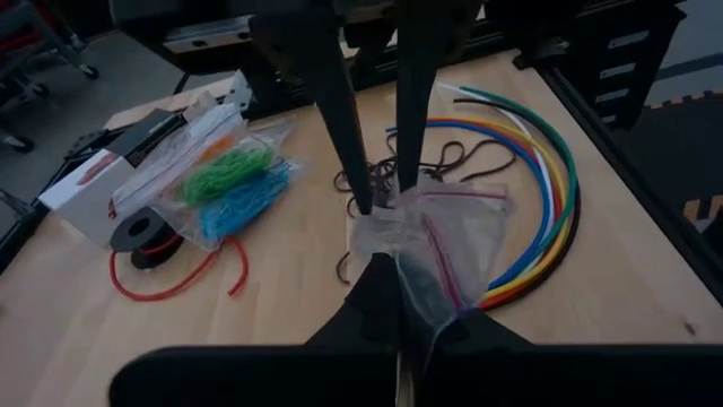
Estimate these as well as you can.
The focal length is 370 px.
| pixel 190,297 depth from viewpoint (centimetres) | 35.7 |
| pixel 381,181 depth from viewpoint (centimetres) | 37.5 |
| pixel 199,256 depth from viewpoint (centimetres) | 39.4 |
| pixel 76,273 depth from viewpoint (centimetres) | 43.3 |
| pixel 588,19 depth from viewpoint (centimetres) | 47.0 |
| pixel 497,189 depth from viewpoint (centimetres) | 34.4 |
